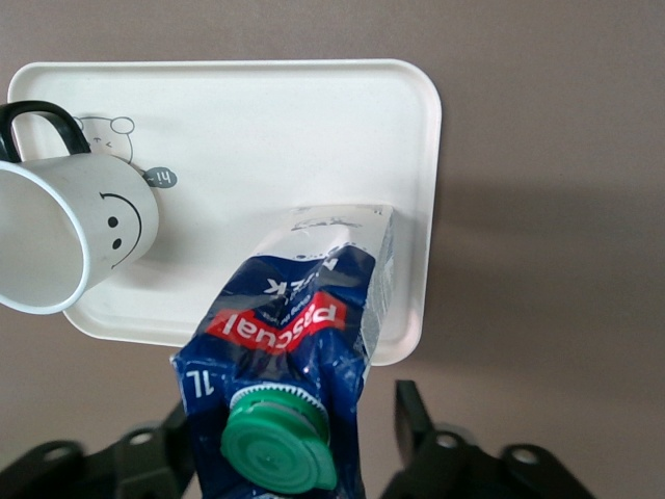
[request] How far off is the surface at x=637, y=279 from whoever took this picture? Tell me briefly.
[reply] I'd estimate 10.9 inches.
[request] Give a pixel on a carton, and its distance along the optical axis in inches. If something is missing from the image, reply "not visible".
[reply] x=300, y=312, 5.6 inches
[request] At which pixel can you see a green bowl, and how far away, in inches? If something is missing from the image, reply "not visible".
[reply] not visible
